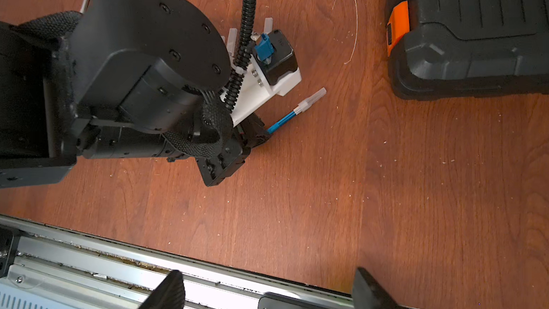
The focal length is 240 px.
Estimate the sideways and vertical offset of the black case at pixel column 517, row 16 from the gripper's line of sight.
Right: 22.8cm and up: 9.0cm.
How far must you still advance to be level with the black case?
~18.8cm.
